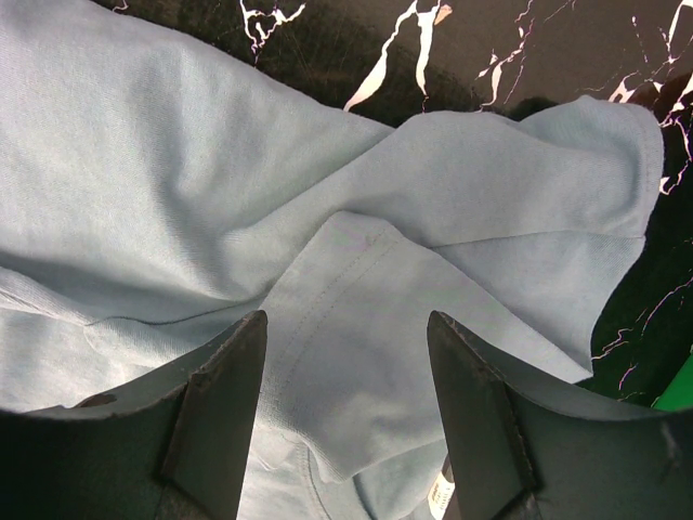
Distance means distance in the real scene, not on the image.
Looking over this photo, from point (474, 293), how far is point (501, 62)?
0.303ft

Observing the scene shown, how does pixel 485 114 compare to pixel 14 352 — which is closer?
pixel 485 114

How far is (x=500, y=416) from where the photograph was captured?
79mm

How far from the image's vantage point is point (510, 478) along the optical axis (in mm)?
75

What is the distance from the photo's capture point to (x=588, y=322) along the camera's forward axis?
0.179 metres

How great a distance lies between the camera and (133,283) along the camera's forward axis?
0.173 metres

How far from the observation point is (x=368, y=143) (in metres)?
0.163

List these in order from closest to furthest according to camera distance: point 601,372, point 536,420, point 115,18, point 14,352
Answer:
point 536,420
point 115,18
point 14,352
point 601,372

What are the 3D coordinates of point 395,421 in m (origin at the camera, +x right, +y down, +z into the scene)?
(0.018, 0.063, 0.170)

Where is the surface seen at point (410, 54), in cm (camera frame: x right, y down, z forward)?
(2.3, -8.2, 16.5)

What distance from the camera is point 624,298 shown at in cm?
21.0

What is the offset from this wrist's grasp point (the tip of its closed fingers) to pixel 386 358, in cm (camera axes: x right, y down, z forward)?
(1.6, 1.7, 1.8)

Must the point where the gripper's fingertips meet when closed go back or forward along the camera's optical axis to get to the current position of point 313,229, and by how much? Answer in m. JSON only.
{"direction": "forward", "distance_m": 0.022}

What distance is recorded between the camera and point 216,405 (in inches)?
3.70

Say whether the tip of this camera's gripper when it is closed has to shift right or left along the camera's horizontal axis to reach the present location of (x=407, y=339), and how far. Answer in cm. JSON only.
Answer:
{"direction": "right", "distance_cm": 2.4}

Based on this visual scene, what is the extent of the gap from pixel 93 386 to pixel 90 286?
6.2 centimetres

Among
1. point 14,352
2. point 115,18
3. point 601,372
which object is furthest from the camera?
point 601,372

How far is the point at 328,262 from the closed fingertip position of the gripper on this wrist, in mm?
25

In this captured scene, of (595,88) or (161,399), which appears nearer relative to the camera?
(161,399)

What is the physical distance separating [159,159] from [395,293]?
99 mm

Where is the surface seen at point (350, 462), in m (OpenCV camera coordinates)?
(0.000, 0.078, 0.167)

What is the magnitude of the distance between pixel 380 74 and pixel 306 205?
0.194 ft

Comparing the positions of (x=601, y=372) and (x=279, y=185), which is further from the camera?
(x=601, y=372)

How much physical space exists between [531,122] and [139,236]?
15.8cm

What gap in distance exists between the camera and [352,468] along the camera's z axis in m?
0.167

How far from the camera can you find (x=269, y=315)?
16.3 centimetres
